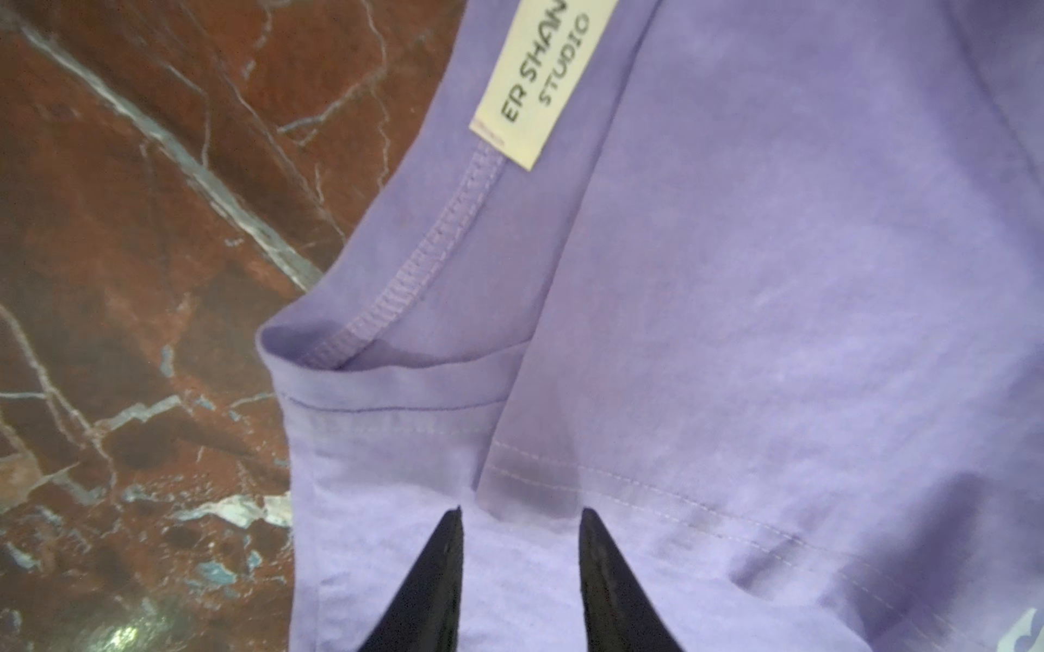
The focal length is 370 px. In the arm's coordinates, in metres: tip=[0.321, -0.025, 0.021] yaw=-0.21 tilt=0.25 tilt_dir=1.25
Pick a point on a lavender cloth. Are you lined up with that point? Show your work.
Lavender cloth: at (712, 331)
Going straight down, the gripper lands at: (515, 506)
Gap right in the picture ≈ 0.050 m
Gap up in the picture ≈ 0.048 m
Picture right, in the arm's axes = (cos(yaw), sin(yaw)) = (cos(-0.21), sin(-0.21)) = (0.978, -0.208)
Picture up, in the arm's axes = (-sin(yaw), cos(yaw)) = (0.208, 0.978)
Move = gap right × picture right + gap up × picture up = 0.050 × (0.978, -0.208) + 0.048 × (0.208, 0.978) = (0.059, 0.037) m
Target = tip + move = (0.321, -0.025) + (0.059, 0.037) = (0.380, 0.012) m
Distance to move = √(0.059² + 0.037²) = 0.070 m
Lined up (within 0.02 m)? 0.070 ≥ 0.02, so no
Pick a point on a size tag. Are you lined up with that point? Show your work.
Size tag: at (556, 30)
Going straight down, the gripper lands at: (515, 506)
Gap right in the picture ≈ 0.009 m
Gap up in the picture ≈ 0.110 m
Picture right, in the arm's axes = (cos(yaw), sin(yaw)) = (cos(-0.21), sin(-0.21)) = (0.978, -0.208)
Picture up, in the arm's axes = (-sin(yaw), cos(yaw)) = (0.208, 0.978)
Move = gap right × picture right + gap up × picture up = 0.009 × (0.978, -0.208) + 0.110 × (0.208, 0.978) = (0.032, 0.106) m
Target = tip + move = (0.321, -0.025) + (0.032, 0.106) = (0.353, 0.081) m
Distance to move = √(0.032² + 0.106²) = 0.111 m
Lined up (within 0.02 m)? 0.111 ≥ 0.02, so no
